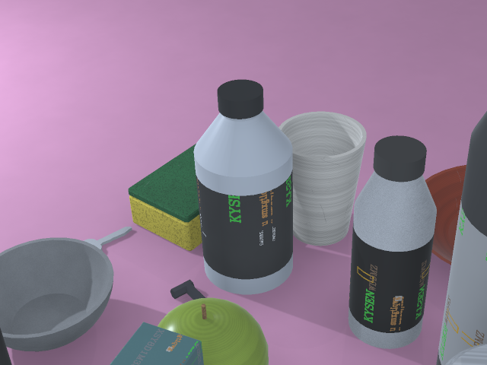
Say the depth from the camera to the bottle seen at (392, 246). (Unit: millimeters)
Approximately 461 mm

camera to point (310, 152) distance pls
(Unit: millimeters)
Approximately 608 mm

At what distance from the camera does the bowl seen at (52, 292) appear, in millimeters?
Approximately 562 mm

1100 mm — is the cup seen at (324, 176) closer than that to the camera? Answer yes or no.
Yes

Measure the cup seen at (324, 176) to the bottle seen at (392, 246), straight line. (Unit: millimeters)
Approximately 106 mm

